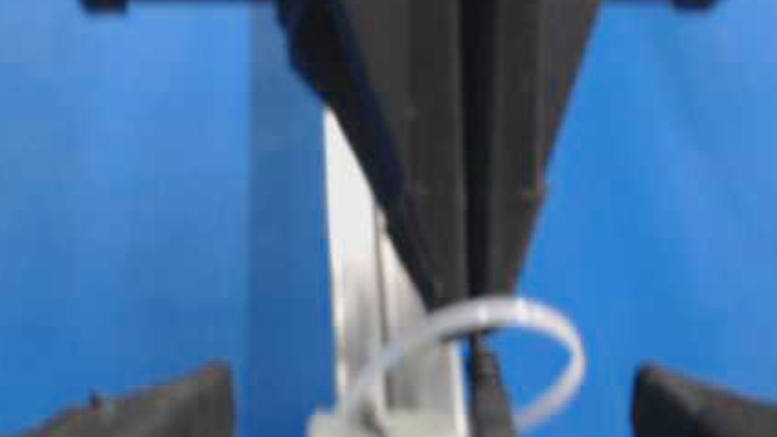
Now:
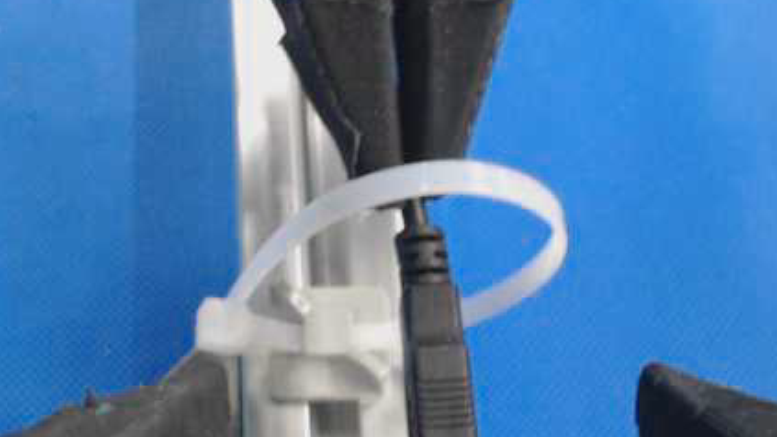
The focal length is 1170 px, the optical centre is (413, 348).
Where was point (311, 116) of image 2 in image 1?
[390, 296]
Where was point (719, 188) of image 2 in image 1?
[705, 368]
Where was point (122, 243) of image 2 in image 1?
[239, 392]
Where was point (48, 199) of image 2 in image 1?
[184, 358]
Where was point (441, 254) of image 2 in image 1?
[496, 366]
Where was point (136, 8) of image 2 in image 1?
[255, 225]
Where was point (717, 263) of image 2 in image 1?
hidden
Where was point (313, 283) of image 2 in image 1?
[392, 411]
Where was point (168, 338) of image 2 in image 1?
out of view
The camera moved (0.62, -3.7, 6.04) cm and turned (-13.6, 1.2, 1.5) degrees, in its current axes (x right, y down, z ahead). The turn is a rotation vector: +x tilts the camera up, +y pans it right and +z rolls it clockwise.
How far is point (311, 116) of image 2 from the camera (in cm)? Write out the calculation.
Match in image 1: (390, 296)
Lens distortion: small
With the camera's turn undone = (390, 296) rotated by (13.6, -1.2, -1.5) degrees = (359, 10)
Parallax in y = 10 - 116 = -106 px
Pixels from centre = 10 - 348 = -338 px
Depth = (focal length * move down - pixels from centre * move ahead) / parallax = (1170 * (-3.7) - (-338) * 6.04) / (-106) = (-4329 - (-2041.52)) / (-106) = -2287.48 / (-106) = 21.6 cm
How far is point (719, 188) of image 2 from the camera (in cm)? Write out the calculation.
Match in image 1: (705, 368)
Lens distortion: small
With the camera's turn undone = (705, 368) rotated by (13.6, -1.2, -1.5) degrees = (683, 79)
Parallax in y = 79 - 188 = -109 px
Pixels from centre = 79 - 348 = -269 px
Depth = (focal length * move down - pixels from centre * move ahead) / parallax = (1170 * (-3.7) - (-269) * 6.04) / (-109) = (-4329 - (-1624.76)) / (-109) = -2704.24 / (-109) = 24.8 cm
